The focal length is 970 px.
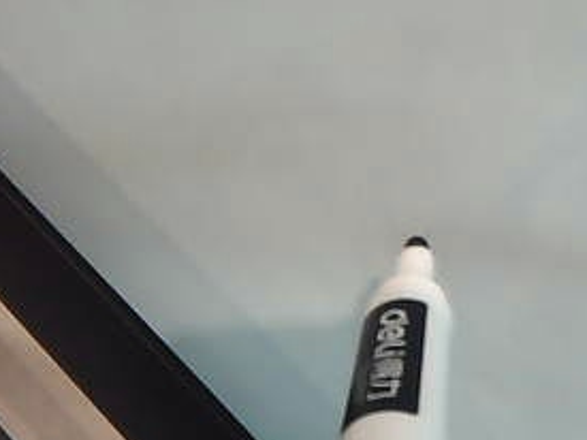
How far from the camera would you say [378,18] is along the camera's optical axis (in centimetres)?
46.9

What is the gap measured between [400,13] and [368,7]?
0.017 meters

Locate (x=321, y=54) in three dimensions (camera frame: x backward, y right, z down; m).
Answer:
(-0.478, 0.014, -0.081)

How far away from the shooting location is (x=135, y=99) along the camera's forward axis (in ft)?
1.661

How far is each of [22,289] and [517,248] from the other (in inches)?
8.62

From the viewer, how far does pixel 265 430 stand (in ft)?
1.373

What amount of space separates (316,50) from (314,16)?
18 millimetres

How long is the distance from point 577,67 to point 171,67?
0.673ft

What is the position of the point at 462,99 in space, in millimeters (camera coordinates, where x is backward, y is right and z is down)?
(-446, 78, -56)

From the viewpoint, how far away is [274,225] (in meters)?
0.463

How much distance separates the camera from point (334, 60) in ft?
1.560

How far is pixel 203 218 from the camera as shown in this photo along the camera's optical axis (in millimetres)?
474

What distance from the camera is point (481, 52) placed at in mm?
444

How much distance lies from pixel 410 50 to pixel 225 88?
0.315ft

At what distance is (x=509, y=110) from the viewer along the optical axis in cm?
43.3

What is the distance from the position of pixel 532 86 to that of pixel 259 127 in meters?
0.135

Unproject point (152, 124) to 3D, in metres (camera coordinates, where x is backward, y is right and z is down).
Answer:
(-0.499, -0.069, -0.047)

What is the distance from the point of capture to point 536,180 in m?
0.419
